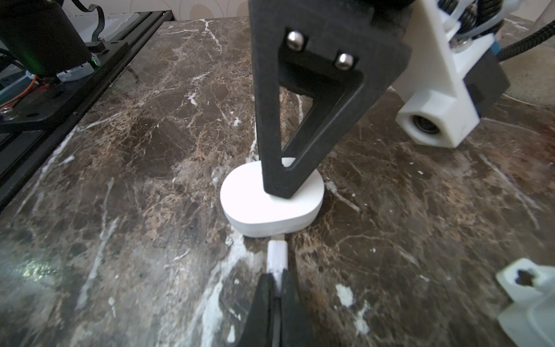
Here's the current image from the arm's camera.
Q: What is the depth value of point (x=156, y=102)? Tell me briefly.
A: Depth: 21.5 cm.
Q: So how far away from us is point (x=68, y=335) in this picture? Tell me briefly.
A: Estimated at 9.1 cm.
Q: The case at (x=249, y=204) vs point (x=200, y=17): is the first one farther from the camera?
A: Nope.
Q: Would you say point (x=420, y=269) is behind point (x=321, y=59), depth-wise, from the camera's view?
A: Yep.
Q: At what distance from the camera does point (x=361, y=166) appear? Tell me briefly.
A: Somewhere near 15.2 cm.
Q: How far off is point (x=422, y=233) from whoever took this picture? Answer in a sentence.
A: It's about 11.8 cm away.
